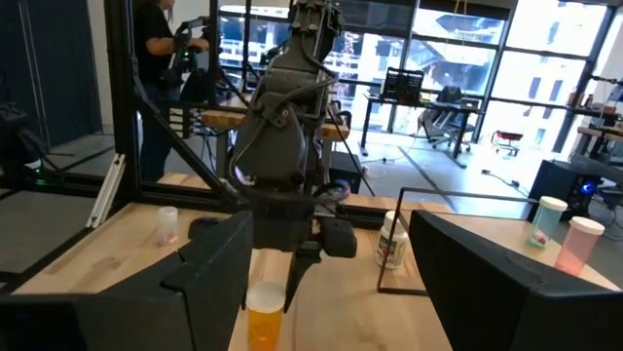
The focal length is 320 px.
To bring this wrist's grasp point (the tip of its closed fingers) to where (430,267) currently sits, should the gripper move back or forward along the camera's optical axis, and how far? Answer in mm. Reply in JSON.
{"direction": "back", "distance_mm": 18}

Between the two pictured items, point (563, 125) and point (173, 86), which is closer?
point (173, 86)

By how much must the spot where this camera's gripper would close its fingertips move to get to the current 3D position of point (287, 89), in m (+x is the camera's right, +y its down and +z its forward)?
(-0.033, -0.106, 0.226)

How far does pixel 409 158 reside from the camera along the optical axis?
4187 millimetres

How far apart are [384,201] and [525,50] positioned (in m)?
4.753

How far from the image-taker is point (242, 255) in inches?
3.65

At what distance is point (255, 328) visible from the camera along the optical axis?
0.338 metres

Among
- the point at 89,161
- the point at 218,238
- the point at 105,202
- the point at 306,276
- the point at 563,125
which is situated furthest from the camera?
the point at 563,125

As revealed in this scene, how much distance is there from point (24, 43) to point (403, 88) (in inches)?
152.03

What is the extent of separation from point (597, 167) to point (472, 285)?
3924 mm

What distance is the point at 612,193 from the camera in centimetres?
298.0

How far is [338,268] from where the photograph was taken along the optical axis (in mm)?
542

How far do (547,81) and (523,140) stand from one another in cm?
85.6

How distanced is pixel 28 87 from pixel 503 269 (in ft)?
12.283

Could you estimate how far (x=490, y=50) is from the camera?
4322 mm

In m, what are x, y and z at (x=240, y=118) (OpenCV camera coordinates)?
(-0.353, -0.276, 1.639)

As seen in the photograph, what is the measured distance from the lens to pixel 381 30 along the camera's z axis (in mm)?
4264

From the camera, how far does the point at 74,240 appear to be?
1.728ft

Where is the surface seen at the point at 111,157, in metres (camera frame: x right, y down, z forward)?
(-1.978, -0.144, 3.142)

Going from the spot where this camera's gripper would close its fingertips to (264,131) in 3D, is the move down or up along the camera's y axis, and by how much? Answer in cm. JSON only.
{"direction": "up", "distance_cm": 5.4}

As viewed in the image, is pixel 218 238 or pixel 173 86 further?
pixel 173 86

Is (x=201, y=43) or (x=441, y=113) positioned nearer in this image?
(x=201, y=43)

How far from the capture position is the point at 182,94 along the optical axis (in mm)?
1774

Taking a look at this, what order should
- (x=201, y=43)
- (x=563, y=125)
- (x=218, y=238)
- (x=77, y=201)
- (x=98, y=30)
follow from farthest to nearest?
1. (x=563, y=125)
2. (x=98, y=30)
3. (x=201, y=43)
4. (x=77, y=201)
5. (x=218, y=238)

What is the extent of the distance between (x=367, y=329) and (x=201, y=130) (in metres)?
1.574

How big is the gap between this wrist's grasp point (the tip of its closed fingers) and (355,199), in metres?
0.708

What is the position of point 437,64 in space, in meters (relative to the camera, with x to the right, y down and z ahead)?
(1.798, -1.496, 4.407)
